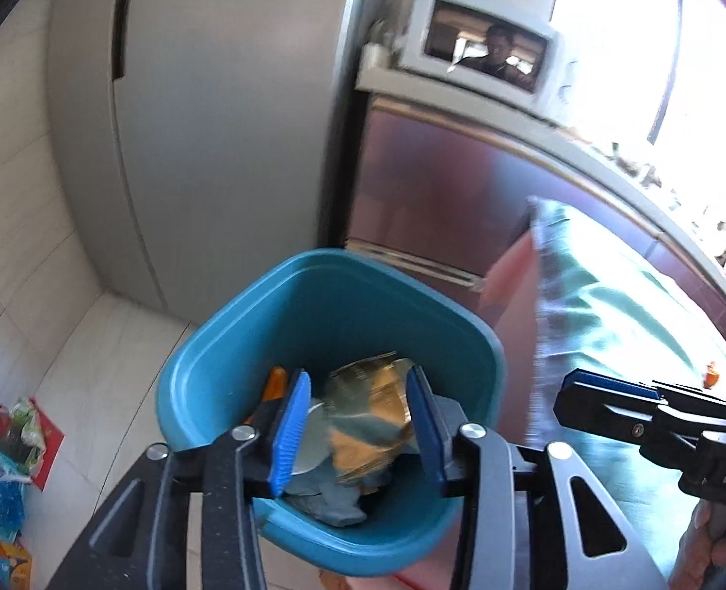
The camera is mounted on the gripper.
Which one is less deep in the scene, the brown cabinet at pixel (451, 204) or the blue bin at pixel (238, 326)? The blue bin
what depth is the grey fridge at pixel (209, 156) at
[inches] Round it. Approximately 18 in
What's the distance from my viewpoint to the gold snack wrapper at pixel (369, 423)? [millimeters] Approximately 223 mm
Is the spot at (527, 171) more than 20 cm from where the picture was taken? Yep
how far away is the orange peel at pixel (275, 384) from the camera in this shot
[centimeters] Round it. Approximately 27 cm
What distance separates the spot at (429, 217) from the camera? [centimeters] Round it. Approximately 58 cm
